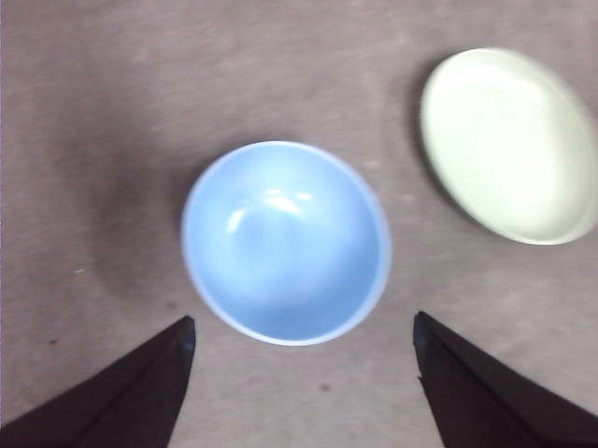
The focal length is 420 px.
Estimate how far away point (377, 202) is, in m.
0.365
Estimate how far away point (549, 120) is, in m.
0.439
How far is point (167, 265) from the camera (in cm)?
30.2
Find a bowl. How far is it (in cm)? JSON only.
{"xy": [287, 243], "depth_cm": 31.8}
